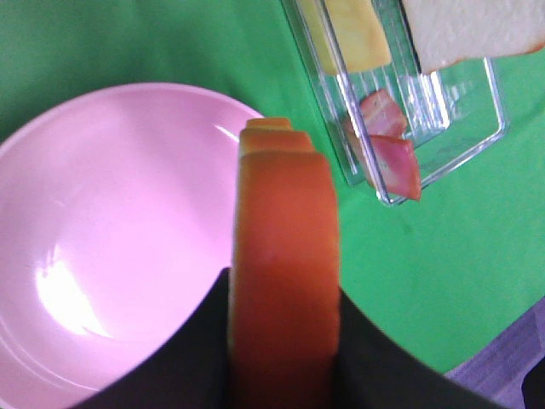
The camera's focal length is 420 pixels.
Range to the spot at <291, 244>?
about 73 millimetres
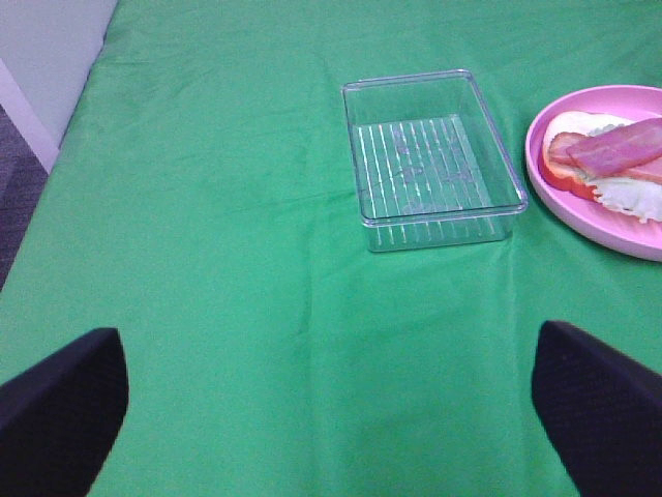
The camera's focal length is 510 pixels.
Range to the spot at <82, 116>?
about 588 millimetres
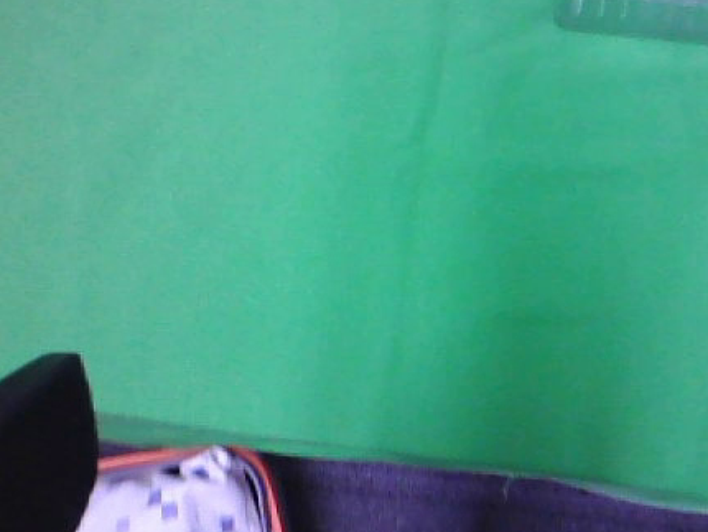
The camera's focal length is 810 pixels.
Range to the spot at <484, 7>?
about 386 millimetres
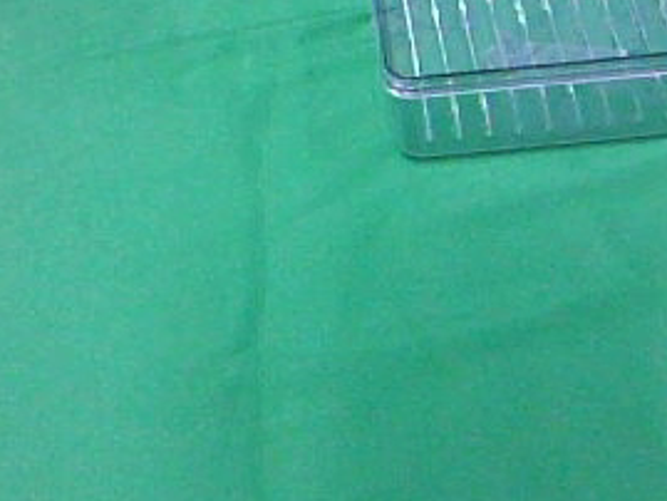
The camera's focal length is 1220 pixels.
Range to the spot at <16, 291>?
about 421 millimetres
